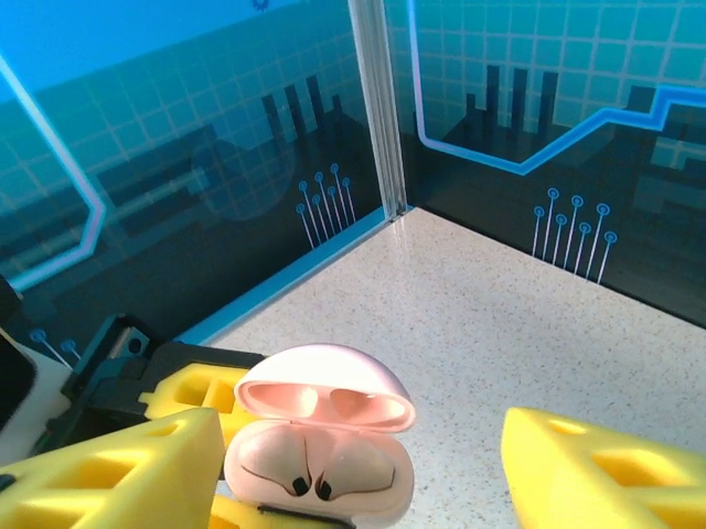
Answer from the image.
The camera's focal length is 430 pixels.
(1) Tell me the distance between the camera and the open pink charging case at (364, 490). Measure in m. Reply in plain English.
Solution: About 0.103 meters.
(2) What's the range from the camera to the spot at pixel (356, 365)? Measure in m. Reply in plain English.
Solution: I'd estimate 0.110 meters.
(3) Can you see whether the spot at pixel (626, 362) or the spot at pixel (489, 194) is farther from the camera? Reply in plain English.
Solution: My answer is the spot at pixel (489, 194).
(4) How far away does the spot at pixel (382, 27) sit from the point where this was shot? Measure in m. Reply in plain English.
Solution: About 0.716 meters from the camera.
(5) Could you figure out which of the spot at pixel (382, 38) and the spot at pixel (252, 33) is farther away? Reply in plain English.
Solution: The spot at pixel (382, 38) sits farther back.
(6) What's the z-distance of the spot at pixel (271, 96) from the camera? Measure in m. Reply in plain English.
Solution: 0.679 meters or so.
